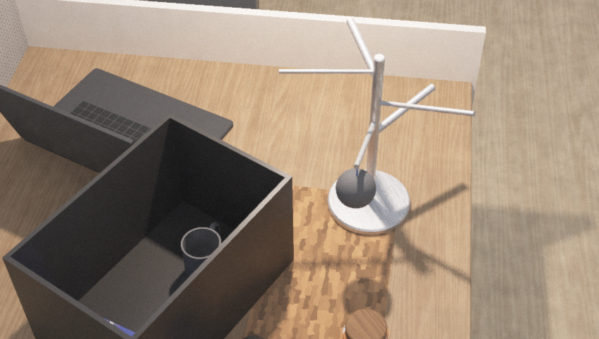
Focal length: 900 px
Find the real distance, not the image one, between the laptop near (104, 109) and the ball near (355, 188). Give it in metres.
=> ~0.67 m
Distance of point (188, 241) from the lens in metres?
=> ~1.55 m
Which is farther from the spot the photo was taken from, point (339, 126) or the ball near (355, 188)?
=> point (339, 126)
Point (382, 211) to point (256, 240), how far in metres?
=> ~0.32 m
